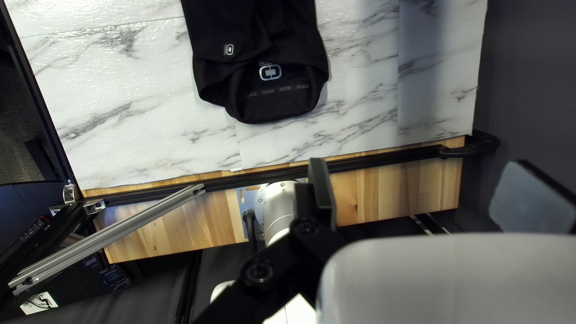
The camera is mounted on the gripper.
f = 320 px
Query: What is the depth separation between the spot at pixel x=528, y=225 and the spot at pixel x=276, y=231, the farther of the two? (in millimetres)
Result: 361 mm
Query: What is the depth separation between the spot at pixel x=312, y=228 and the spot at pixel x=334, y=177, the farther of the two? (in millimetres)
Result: 536 mm
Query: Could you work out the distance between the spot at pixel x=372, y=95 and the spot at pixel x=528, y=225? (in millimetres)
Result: 483 mm
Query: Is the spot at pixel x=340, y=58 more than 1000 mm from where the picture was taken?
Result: no
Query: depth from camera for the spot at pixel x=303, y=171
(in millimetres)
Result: 621 mm
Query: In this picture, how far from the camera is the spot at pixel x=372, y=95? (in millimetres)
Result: 581 mm
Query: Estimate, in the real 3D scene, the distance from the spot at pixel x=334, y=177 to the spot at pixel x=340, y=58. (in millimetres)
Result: 228 mm
